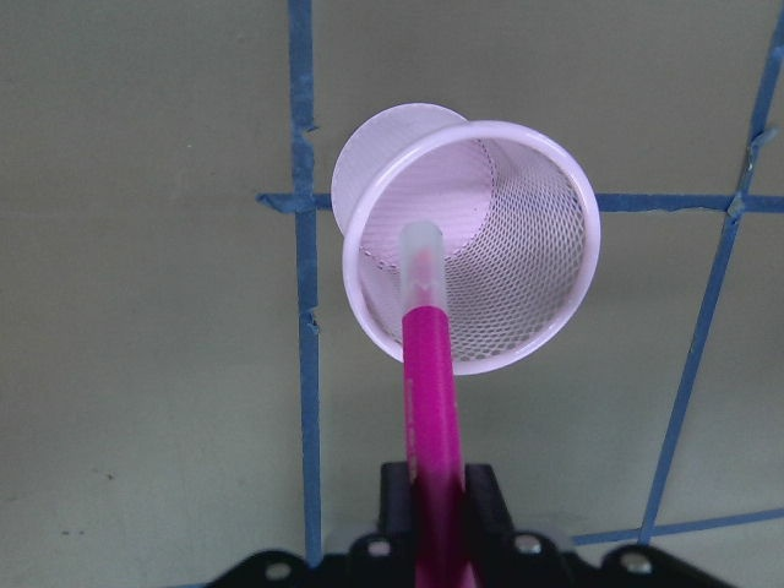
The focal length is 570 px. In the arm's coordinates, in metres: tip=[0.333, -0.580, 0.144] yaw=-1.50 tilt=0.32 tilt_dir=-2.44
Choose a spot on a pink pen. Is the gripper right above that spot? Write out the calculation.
Pink pen: pixel (431, 401)
Spot straight below the gripper: (436, 499)
Error right in the picture: about 0.002 m
Error up in the picture: about 0.023 m
Picture right, in the arm's axes = (cos(yaw), sin(yaw)) = (cos(-1.50), sin(-1.50)) = (0.071, -0.997)
Picture up, in the arm's axes = (-sin(yaw), cos(yaw)) = (0.997, 0.071)
Move = error right * picture right + error up * picture up = 0.002 * (0.071, -0.997) + 0.023 * (0.997, 0.071) = (0.023, 0.000) m
New position = tip + move = (0.333, -0.580) + (0.023, 0.000) = (0.356, -0.580) m
Distance to move = sqrt(0.023^2 + 0.000^2) = 0.023 m
Lined up (within 0.02 m)? 0.023 >= 0.02, so no
